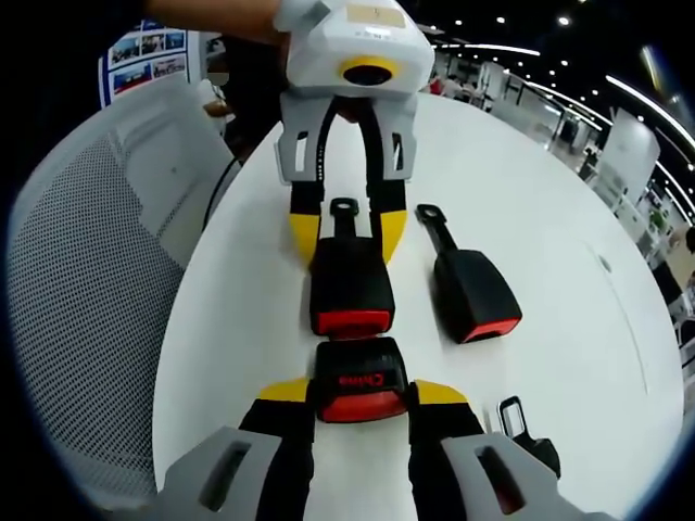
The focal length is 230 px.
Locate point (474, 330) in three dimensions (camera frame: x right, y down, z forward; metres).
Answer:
(0.078, 0.040, 0.133)

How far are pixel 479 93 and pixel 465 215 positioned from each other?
220.73 inches

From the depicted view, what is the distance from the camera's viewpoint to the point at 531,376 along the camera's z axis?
132 mm

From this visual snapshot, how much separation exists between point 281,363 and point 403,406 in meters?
0.081

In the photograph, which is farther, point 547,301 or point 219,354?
point 547,301

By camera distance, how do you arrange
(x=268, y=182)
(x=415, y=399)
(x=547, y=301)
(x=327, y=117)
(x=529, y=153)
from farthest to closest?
1. (x=529, y=153)
2. (x=268, y=182)
3. (x=547, y=301)
4. (x=327, y=117)
5. (x=415, y=399)

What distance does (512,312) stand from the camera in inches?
5.30

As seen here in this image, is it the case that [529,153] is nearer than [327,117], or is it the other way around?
[327,117]

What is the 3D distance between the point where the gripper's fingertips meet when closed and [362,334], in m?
0.027

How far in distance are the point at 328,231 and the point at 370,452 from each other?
7.22 inches

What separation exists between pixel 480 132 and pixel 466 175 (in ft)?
1.403

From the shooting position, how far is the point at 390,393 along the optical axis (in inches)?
4.13

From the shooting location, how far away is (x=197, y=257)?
187 mm

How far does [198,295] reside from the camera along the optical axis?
16.2cm

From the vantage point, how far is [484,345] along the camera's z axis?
0.494ft

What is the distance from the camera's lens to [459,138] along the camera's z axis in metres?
0.468

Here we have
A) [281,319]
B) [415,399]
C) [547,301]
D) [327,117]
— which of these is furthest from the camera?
[547,301]

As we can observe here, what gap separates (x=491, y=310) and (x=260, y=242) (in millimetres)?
200

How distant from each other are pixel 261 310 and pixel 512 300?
18.7 cm

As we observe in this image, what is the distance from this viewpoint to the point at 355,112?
14.8 cm

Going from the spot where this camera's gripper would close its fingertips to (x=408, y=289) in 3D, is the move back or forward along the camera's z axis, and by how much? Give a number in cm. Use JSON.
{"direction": "forward", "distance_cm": 5.4}

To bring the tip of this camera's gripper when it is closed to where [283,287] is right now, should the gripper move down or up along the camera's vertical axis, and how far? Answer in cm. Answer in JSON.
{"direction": "up", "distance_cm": 4.8}

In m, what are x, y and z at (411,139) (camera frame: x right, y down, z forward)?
(0.041, -0.095, 0.147)

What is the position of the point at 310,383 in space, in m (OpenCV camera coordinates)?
(-0.021, 0.054, 0.098)

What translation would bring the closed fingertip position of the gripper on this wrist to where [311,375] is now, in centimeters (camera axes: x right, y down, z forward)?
(-3.2, 0.6, 0.9)

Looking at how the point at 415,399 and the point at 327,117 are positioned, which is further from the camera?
the point at 327,117

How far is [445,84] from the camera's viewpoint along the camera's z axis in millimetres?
3612
